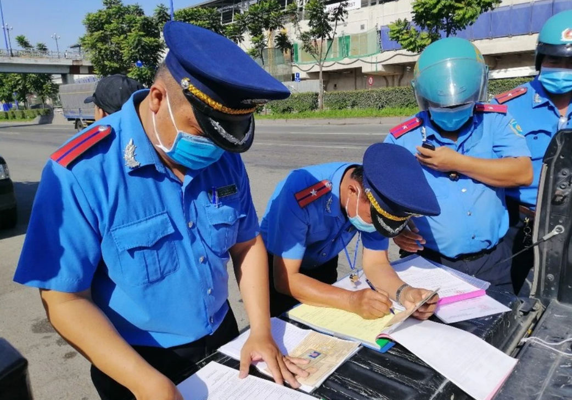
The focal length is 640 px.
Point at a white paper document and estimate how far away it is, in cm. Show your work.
Location: (470, 309)
Endpoints: (435, 314), (509, 308)
Size in pixels = √((509 − 435)² + (314 − 308)²) = 74 px
Physical size ≈ 18.9 cm
Depth = focal length × physical size / size in pixels = 640 × 18.9 / 74 = 163.5 cm
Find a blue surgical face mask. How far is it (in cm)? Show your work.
Location: (189, 147)
Endpoints: (152, 125), (214, 162)
Size in pixels = √((214 − 152)² + (162 − 125)²) = 72 px
Physical size ≈ 15.1 cm
Depth = focal length × physical size / size in pixels = 640 × 15.1 / 72 = 134.2 cm
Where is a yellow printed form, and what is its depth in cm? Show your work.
Location: (341, 323)
Endpoints: (289, 312), (381, 330)
Size in pixels = √((381 − 289)² + (330 − 312)²) = 94 px
Physical size ≈ 23.5 cm
Depth = focal length × physical size / size in pixels = 640 × 23.5 / 94 = 160.0 cm
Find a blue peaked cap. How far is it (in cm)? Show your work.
Location: (219, 83)
Endpoints: (173, 21), (253, 132)
Size in pixels = √((253 − 173)² + (132 − 21)²) = 137 px
Physical size ≈ 27.8 cm
Depth = focal length × physical size / size in pixels = 640 × 27.8 / 137 = 129.9 cm
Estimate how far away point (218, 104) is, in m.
1.292
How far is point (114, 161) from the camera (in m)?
1.301
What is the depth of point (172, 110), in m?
1.324
